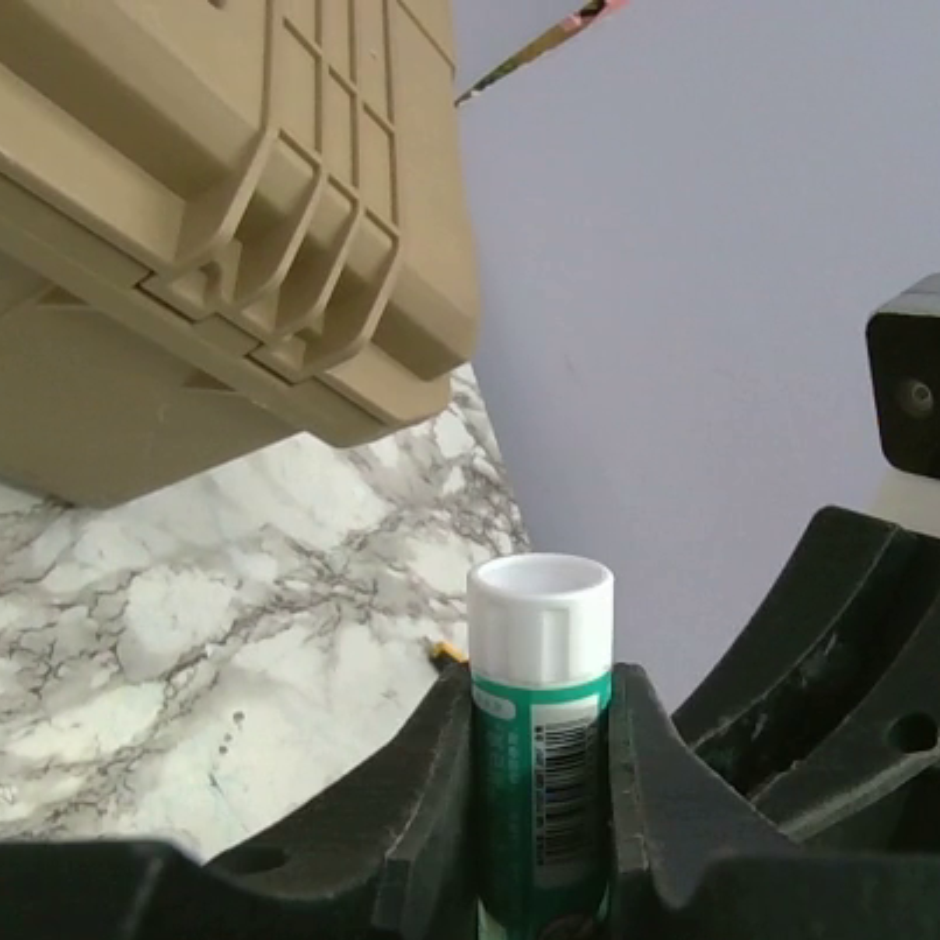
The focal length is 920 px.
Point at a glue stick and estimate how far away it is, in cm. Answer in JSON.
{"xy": [539, 665], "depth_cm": 11.1}
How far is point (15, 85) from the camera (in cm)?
21.4
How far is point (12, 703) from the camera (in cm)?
36.1
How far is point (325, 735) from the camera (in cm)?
51.0
